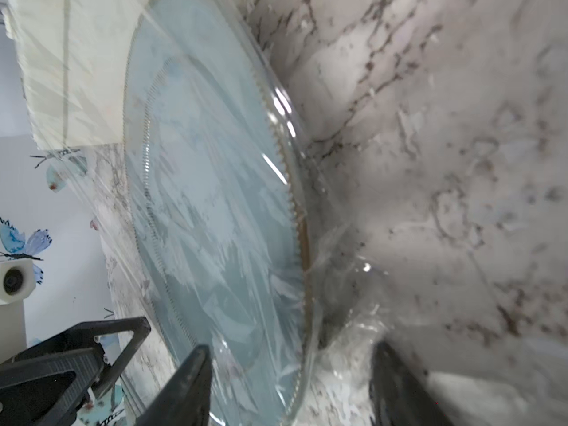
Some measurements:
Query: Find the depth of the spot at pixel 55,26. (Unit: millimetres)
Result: 151 millimetres
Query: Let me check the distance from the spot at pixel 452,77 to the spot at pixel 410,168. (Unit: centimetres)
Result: 2 centimetres
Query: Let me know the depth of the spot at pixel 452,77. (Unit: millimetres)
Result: 68 millimetres
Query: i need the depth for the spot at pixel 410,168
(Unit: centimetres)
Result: 8 centimetres
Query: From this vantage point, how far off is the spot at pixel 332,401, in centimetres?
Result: 12 centimetres
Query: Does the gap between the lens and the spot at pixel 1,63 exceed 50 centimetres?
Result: nope
